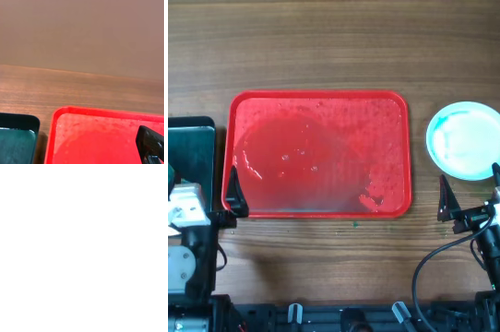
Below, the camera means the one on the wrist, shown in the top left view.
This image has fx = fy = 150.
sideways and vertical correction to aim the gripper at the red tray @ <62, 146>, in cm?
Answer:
0.0 cm to the right, then 18.1 cm down
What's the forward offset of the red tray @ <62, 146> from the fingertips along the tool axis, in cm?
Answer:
about 14.4 cm
